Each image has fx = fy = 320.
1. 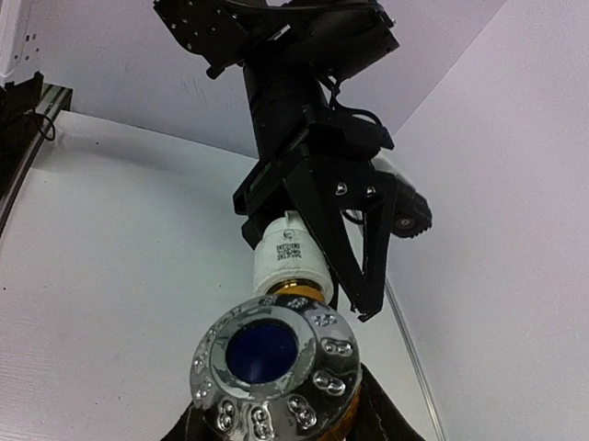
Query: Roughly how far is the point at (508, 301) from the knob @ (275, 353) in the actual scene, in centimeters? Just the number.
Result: 56.2
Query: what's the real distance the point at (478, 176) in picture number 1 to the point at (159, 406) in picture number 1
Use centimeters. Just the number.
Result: 66.4
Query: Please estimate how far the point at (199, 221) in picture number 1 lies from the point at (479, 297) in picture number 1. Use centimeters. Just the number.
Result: 52.8
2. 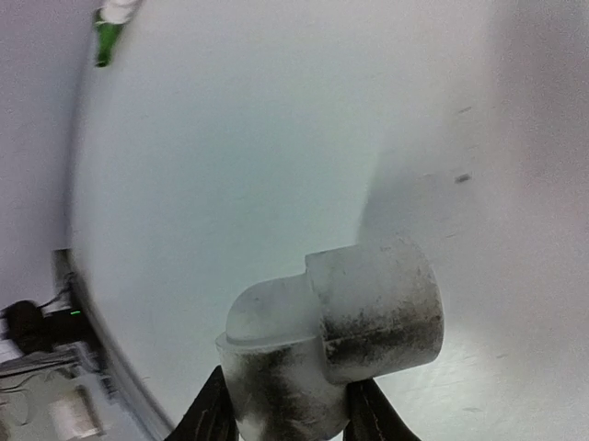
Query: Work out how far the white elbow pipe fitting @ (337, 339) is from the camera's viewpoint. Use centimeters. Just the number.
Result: 6.5
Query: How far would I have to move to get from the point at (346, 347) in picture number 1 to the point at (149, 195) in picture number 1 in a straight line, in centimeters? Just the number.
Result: 48.7
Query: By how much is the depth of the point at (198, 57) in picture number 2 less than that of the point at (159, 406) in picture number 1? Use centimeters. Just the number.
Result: 8.6
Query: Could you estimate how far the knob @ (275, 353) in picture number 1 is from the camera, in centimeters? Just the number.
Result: 7.8
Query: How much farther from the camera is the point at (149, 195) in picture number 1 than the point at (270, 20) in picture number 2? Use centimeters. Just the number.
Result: 32.5
